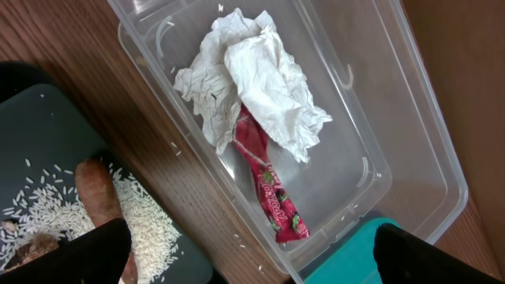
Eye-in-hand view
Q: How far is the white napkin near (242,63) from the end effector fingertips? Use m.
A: 0.159 m
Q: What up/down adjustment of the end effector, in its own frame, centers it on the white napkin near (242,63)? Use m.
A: up 0.037 m
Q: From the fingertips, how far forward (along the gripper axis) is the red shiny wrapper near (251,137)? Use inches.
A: 5.9 in
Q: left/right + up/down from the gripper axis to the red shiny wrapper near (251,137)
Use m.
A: left 0.003 m, down 0.031 m
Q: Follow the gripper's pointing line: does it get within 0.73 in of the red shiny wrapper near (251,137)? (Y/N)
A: N
